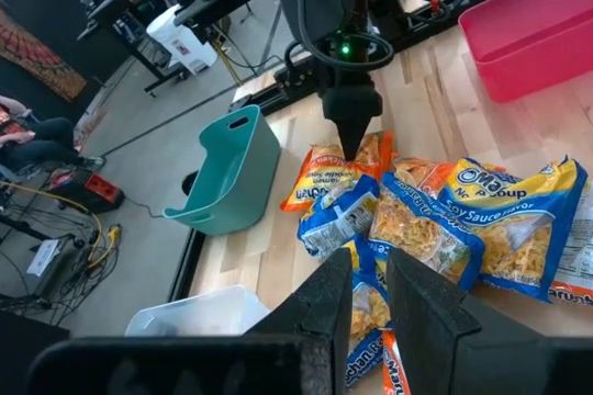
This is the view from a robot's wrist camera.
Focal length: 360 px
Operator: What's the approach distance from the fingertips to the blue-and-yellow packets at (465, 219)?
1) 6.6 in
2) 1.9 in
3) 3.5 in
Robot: 1
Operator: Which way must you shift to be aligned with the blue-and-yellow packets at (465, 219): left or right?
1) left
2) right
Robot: 2
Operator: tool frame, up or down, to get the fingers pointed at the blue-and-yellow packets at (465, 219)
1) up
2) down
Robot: 2
